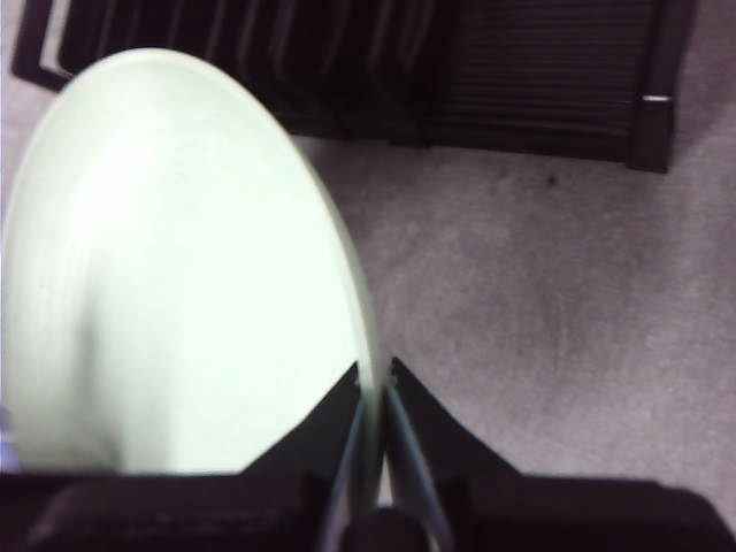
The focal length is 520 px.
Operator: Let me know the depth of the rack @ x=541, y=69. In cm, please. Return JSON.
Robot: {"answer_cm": 25.7}
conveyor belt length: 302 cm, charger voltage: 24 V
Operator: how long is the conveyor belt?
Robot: The conveyor belt is 302 cm long.
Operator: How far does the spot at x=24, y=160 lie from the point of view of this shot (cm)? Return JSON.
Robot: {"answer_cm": 19.4}
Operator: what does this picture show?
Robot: A wrist camera view of a dark gripper at the rim of a pale plate, with a dark slatted rack at the top on a greyish surface.
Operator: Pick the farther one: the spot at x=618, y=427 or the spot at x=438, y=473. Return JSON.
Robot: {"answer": "spot at x=618, y=427"}
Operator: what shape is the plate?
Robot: It's a round plate, though it looks like an oval here because it's tilted.
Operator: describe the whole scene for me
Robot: A pale, greenish-white plate is tilted up close to the camera, with its rim between the dark gripper jaws. Behind it, a dark slatted rack sits on a mottled grey surface. The rest of the surface on the right is mostly clear.
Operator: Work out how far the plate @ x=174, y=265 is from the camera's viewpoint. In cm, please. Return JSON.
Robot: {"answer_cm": 18.9}
